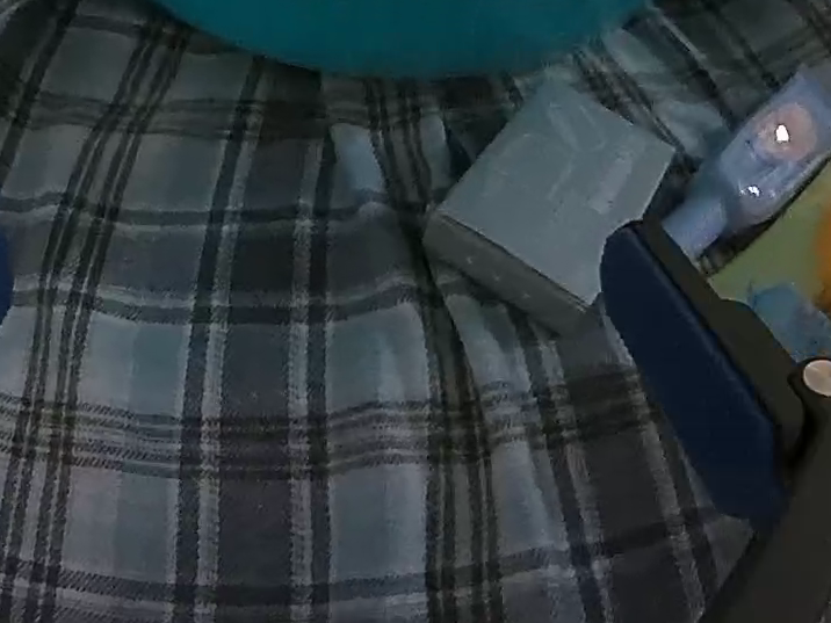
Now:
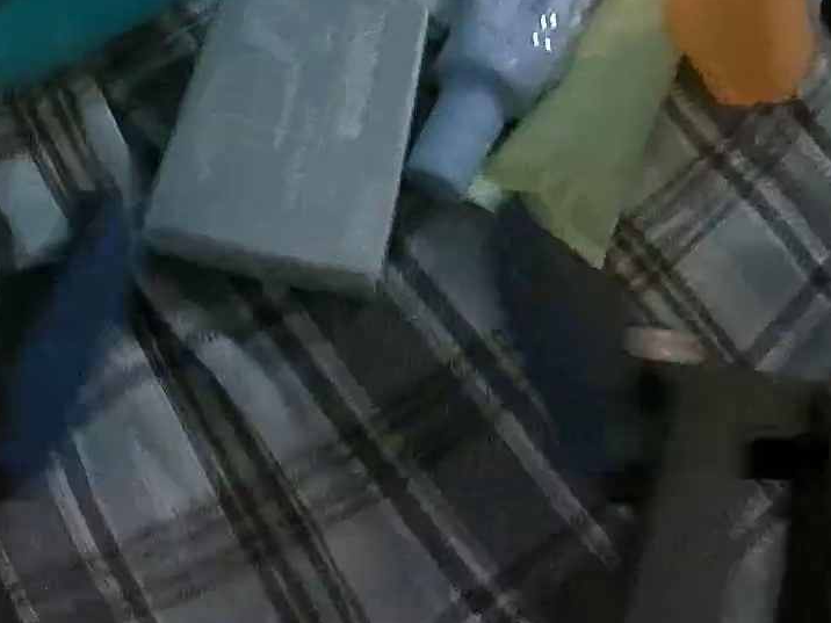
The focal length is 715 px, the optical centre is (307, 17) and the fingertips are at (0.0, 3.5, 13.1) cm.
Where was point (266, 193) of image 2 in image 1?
[530, 224]
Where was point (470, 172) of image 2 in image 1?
[687, 254]
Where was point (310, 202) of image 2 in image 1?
[558, 241]
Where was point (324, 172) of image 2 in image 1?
[573, 227]
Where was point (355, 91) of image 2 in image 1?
[611, 184]
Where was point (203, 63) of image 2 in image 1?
[513, 125]
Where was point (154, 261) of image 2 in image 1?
[443, 228]
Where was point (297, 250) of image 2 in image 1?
[540, 266]
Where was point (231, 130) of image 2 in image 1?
[518, 175]
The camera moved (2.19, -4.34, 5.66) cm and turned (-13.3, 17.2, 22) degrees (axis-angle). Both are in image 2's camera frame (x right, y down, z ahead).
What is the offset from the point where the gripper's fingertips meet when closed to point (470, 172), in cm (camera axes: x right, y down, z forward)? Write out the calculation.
In image 1: (687, 254)
Lens distortion: noticeable, but triangulation still works here
With the camera's turn undone = (687, 254) rotated by (13.3, -17.2, -22) degrees = (463, -32)
Disparity in y = -32 - 172 = -204 px
Pixels from centre = -32 - 17 = -49 px
Depth = (focal length * move down - pixels from centre * move ahead) / disparity = (715 * (-4.34) - (-49) * 5.66) / (-204) = (-3103.1 - (-277.34)) / (-204) = -2825.76 / (-204) = 13.9 cm
Right of the camera: about 3.3 cm
Down from the camera: about 3.1 cm
Offset = (right, down, depth) - fingertips = (3.3, 3.1, 13.9) - (0.0, 3.5, 13.1) = (3.3, -0.4, 0.8) cm
Between the fingers? maybe
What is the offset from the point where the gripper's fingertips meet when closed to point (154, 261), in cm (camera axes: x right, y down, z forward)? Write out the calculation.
In image 1: (443, 228)
Lens distortion: noticeable, but triangulation still works here
With the camera's turn undone = (443, 228) rotated by (13.3, -17.2, -22) degrees = (264, 34)
Disparity in y = 34 - 261 = -227 px
Pixels from centre = 34 - 17 = 17 px
Depth = (focal length * move down - pixels from centre * move ahead) / disparity = (715 * (-4.34) - 17 * 5.66) / (-227) = (-3103.1 - 96.22) / (-227) = -3199.32 / (-227) = 14.1 cm
Right of the camera: about -3.2 cm
Down from the camera: about 5.1 cm
Offset = (right, down, depth) - fingertips = (-3.2, 5.1, 14.1) - (0.0, 3.5, 13.1) = (-3.2, 1.6, 1.0) cm
Between the fingers? no
